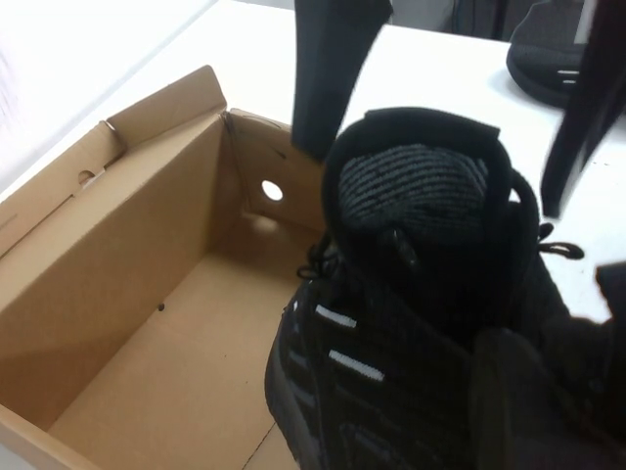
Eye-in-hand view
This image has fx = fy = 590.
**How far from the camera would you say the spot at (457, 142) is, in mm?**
~141 mm

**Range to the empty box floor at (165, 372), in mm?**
~509 mm

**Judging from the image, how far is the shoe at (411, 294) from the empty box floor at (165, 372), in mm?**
~389 mm

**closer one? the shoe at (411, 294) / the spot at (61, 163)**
the shoe at (411, 294)

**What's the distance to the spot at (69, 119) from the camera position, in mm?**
~753 mm

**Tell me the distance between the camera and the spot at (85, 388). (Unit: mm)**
~505 mm

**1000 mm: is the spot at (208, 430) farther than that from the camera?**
no

